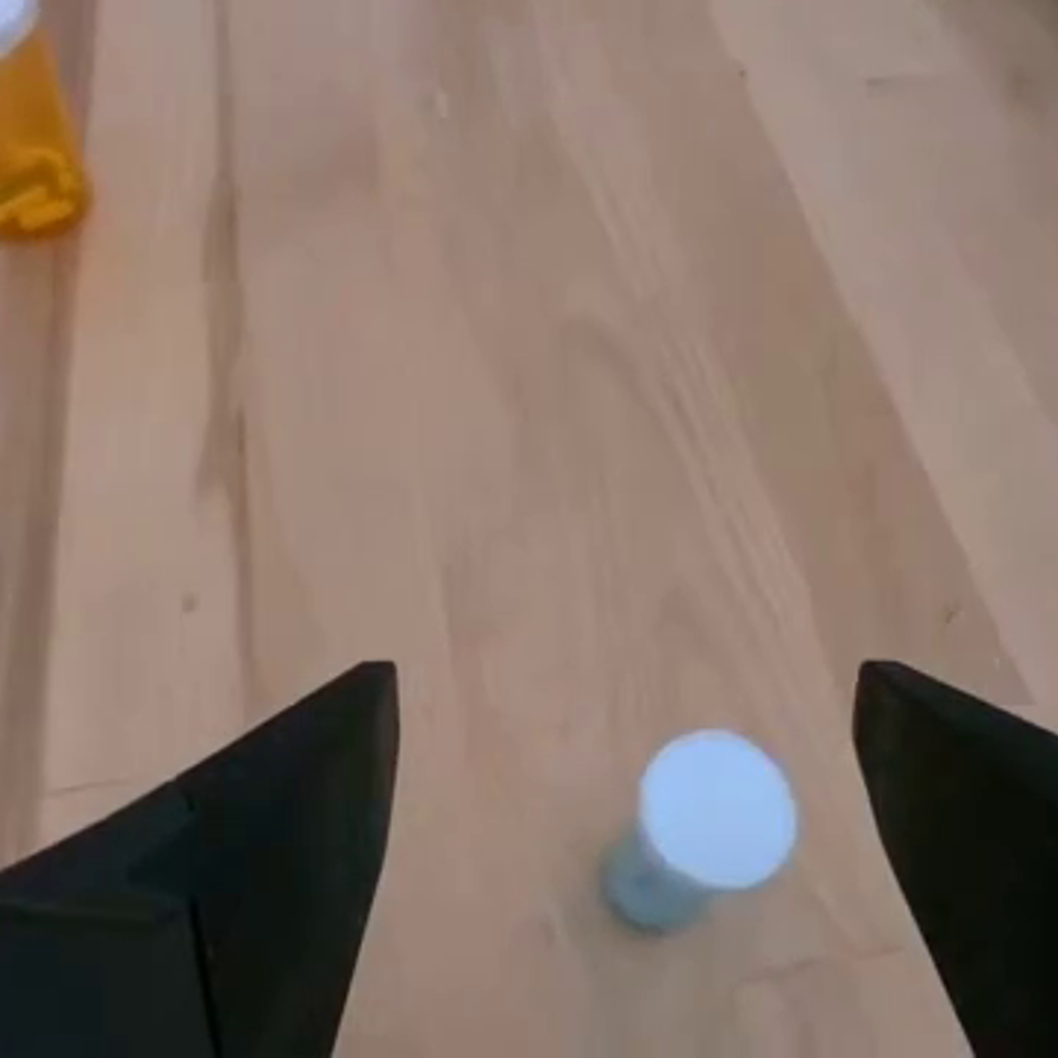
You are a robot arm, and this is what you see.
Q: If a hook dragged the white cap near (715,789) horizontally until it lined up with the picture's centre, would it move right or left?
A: Left.
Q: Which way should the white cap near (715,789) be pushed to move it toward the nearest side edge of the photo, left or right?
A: Right.
